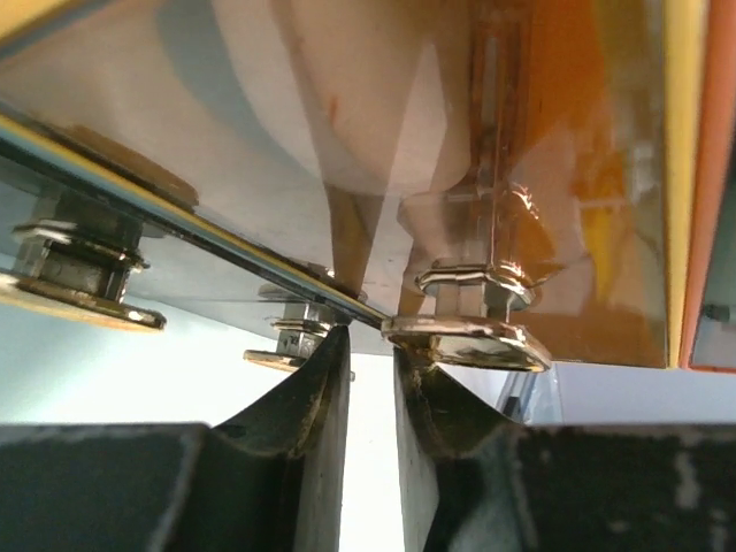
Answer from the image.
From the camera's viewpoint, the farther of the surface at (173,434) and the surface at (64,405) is the surface at (64,405).
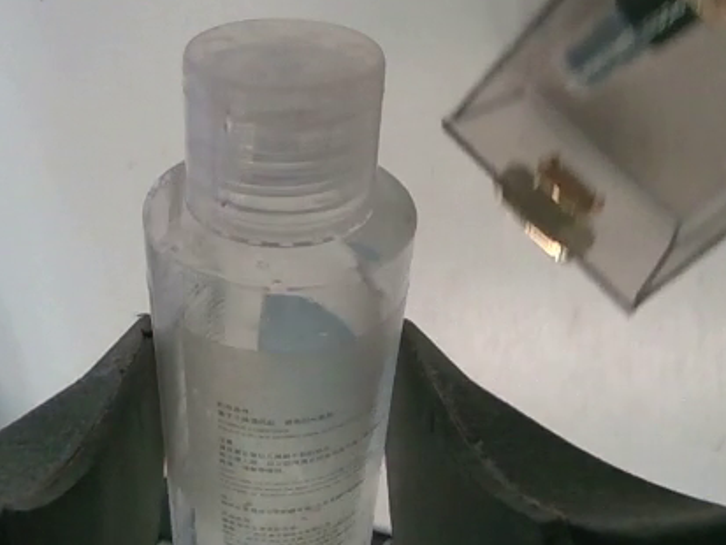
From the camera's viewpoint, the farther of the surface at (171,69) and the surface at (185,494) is the surface at (171,69).
